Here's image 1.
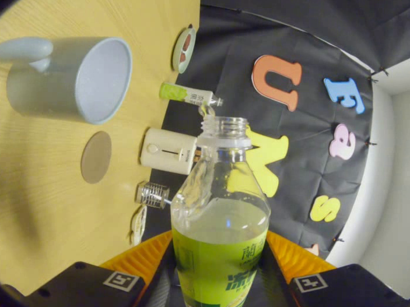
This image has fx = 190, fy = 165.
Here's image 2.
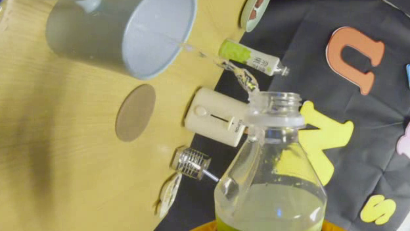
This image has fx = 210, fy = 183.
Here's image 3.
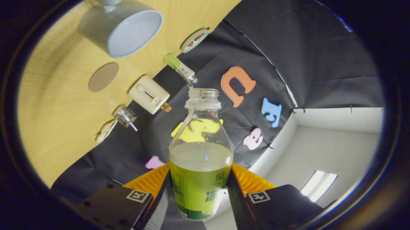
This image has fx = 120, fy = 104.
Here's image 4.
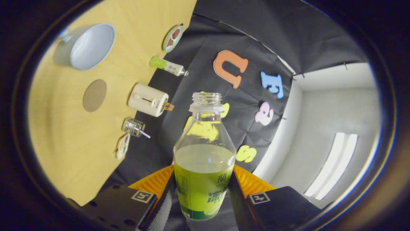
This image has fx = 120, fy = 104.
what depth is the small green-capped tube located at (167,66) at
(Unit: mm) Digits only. 507
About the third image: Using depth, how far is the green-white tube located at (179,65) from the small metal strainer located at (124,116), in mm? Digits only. 383
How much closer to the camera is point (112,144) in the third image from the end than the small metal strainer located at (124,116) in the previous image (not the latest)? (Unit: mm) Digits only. 153
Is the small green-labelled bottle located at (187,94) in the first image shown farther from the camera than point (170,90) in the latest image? no
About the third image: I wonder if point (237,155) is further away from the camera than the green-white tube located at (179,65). yes
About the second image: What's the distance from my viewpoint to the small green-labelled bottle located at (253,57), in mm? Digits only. 561
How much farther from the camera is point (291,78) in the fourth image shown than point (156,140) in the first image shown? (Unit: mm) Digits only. 560
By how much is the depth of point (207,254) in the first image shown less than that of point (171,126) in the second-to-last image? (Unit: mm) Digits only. 753
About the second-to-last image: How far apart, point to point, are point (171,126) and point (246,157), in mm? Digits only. 865
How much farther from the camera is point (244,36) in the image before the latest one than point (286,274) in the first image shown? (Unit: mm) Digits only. 748
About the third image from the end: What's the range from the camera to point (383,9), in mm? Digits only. 639
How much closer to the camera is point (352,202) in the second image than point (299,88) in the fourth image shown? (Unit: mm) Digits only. 459
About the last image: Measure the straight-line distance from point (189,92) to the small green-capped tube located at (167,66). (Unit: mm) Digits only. 324
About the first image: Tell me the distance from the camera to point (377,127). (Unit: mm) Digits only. 969
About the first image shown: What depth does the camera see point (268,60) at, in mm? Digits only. 812
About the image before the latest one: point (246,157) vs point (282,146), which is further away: point (282,146)
